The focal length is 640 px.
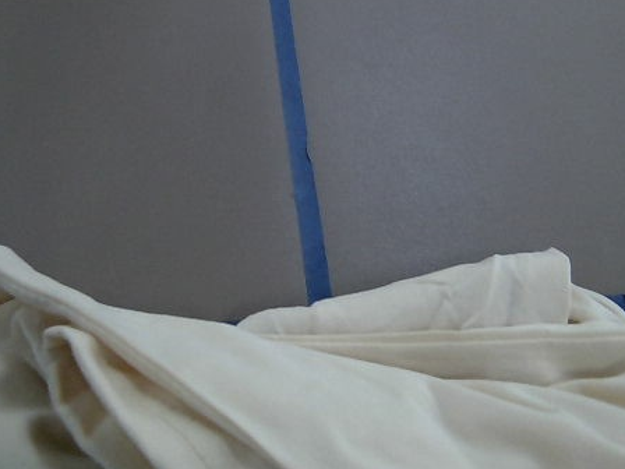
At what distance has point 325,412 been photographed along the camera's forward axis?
209mm

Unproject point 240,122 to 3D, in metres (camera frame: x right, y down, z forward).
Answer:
(-0.034, -0.053, 0.301)

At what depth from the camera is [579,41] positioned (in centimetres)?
33.9

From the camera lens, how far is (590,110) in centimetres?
31.8

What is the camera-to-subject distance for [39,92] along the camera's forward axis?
11.83 inches

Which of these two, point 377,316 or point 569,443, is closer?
point 569,443

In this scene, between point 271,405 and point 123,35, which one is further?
point 123,35

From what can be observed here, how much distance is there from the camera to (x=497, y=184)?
29.5 centimetres

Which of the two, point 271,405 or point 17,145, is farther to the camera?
point 17,145

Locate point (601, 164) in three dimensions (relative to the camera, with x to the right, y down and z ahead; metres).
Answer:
(0.134, -0.033, 0.304)

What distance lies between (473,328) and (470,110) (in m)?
0.121

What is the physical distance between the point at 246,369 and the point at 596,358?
126 mm

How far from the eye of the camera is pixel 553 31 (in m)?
0.341

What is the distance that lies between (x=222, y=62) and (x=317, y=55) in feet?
0.156

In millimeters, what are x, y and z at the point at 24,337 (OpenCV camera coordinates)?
(-96, 34, 212)

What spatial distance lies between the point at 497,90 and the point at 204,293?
17.5 cm

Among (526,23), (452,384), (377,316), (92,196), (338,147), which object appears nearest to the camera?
(452,384)

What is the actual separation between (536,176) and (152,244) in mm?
174

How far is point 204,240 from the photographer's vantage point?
0.271m

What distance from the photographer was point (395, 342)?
23.5 cm

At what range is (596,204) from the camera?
294 millimetres

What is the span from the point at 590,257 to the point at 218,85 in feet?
0.609

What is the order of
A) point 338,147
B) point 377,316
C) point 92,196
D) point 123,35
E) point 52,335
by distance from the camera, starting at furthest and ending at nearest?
point 123,35
point 338,147
point 92,196
point 377,316
point 52,335
